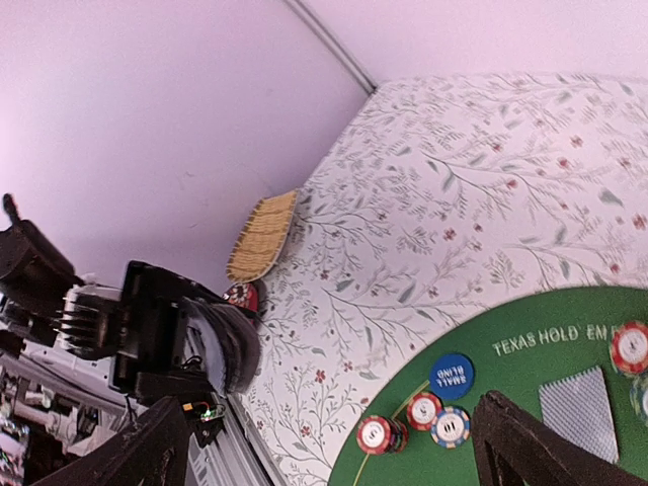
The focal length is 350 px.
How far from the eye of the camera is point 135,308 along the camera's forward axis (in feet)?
0.72

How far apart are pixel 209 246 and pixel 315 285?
312 mm

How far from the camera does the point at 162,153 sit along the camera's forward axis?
0.62m

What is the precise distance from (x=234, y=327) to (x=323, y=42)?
73.3cm

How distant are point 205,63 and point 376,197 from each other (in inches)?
17.26

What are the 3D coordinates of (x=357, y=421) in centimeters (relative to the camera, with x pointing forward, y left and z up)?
(35.9, -3.7, -20.7)

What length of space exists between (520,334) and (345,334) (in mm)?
228

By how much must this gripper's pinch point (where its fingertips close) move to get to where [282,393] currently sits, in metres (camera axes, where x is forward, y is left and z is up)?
(0.367, 0.063, -0.165)

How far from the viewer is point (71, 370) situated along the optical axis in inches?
24.15

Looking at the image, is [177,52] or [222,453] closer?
[222,453]

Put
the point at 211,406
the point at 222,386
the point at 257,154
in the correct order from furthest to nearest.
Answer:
the point at 257,154 > the point at 211,406 > the point at 222,386

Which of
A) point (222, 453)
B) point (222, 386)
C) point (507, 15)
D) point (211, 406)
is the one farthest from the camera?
point (211, 406)

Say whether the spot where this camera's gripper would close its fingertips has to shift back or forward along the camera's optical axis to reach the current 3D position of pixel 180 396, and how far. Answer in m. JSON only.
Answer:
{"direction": "forward", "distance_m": 0.116}

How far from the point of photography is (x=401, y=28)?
56.0cm

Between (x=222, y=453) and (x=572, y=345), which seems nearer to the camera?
(x=572, y=345)

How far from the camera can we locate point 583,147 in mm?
332

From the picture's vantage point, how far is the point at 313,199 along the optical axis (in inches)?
26.61

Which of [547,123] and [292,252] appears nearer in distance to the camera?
[547,123]

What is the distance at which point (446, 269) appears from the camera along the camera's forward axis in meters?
0.39

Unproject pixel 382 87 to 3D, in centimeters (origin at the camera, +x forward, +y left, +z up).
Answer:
(74.6, -13.2, 35.9)

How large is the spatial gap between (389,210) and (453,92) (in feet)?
0.86

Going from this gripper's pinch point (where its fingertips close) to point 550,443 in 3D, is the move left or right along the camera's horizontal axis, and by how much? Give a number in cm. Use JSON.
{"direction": "right", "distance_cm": 5.0}

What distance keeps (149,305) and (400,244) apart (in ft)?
1.10

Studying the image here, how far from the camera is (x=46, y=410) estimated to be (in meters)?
0.94

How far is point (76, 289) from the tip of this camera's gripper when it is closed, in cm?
16.0

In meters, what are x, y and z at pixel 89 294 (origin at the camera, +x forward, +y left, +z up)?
(0.153, 0.125, -0.028)

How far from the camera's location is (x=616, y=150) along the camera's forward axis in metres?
0.30
